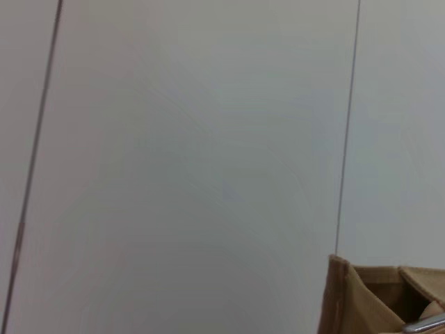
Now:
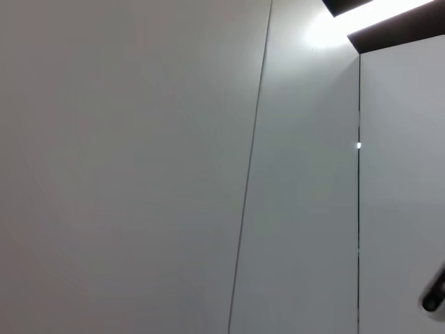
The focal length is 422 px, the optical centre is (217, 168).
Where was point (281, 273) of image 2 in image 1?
[392, 109]
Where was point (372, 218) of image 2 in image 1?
out of view
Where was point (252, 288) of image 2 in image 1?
[362, 123]
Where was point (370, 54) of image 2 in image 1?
out of view
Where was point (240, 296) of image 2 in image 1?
[351, 130]
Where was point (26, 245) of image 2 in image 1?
[164, 84]
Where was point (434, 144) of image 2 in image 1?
out of view
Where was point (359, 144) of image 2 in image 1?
out of view
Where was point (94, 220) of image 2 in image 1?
[215, 61]
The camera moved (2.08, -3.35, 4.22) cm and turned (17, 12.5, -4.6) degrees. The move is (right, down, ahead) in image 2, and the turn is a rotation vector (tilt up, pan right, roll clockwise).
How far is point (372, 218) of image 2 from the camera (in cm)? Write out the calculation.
Same point in image 1: out of view, so can't triangulate
Depth by eye ≈ 89.9 cm
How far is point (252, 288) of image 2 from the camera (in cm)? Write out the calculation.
Same point in image 1: (362, 123)
Lens distortion: small
Without the rotation = (362, 123) rotated by (-17, -12.5, 4.6) degrees = (264, 257)
Disparity in y = 257 - 288 = -31 px
Pixels from centre = 257 - 168 = 89 px
Depth = (focal length · move down - pixels from centre · move ahead) / disparity = (422 · (-3.35) - 89 · 4.22) / (-31) = (-1413.7 - 375.58) / (-31) = -1789.28 / (-31) = 57.7 cm
